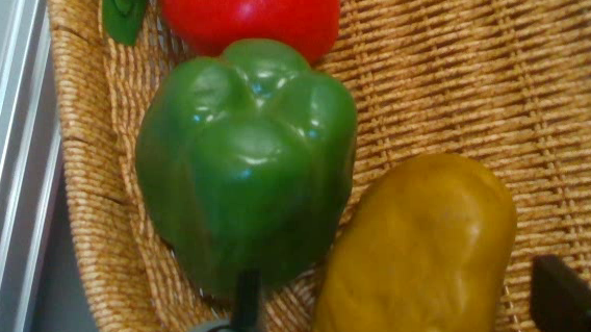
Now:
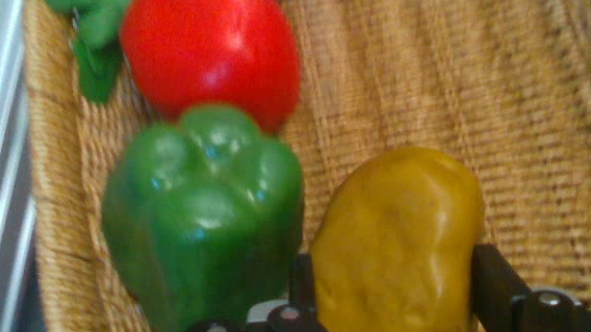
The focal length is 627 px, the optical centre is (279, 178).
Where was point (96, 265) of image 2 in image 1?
[129, 208]
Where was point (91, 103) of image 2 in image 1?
[117, 43]
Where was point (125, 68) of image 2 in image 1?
[150, 8]
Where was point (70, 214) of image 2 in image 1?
[100, 154]
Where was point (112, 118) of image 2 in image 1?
[139, 59]
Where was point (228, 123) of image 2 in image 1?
[274, 56]
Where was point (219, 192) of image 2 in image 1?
[265, 125]
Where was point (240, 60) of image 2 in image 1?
out of view
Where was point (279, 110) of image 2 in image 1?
[318, 48]
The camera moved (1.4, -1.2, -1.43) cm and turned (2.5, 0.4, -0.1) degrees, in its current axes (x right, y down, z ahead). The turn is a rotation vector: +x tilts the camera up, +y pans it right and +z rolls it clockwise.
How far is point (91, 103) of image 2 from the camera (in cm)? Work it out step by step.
In image 1: (117, 43)
Lens distortion: small
Corrected for the turn = (117, 43) rotated by (-2.5, -0.4, 0.1) degrees = (114, 71)
Shift in y = 71 − 103 = -32 px
Pixels from centre = 71 − 178 = -107 px
Depth = (focal length × move down − pixels from centre × move ahead) ÷ shift = (627 × (-1.2) − (-107) × (-1.43)) ÷ (-32) = (-752.4 − 153.01) ÷ (-32) = -905.41 ÷ (-32) = 28.3 cm
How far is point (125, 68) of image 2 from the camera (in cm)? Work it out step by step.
In image 1: (150, 8)
Lens distortion: small
Corrected for the turn = (150, 8) rotated by (-2.5, -0.4, 0.1) degrees = (147, 37)
Shift in y = 37 − 68 = -31 px
Pixels from centre = 37 − 178 = -141 px
Depth = (focal length × move down − pixels from centre × move ahead) ÷ shift = (627 × (-1.2) − (-141) × (-1.43)) ÷ (-31) = (-752.4 − 201.63) ÷ (-31) = -954.03 ÷ (-31) = 30.8 cm
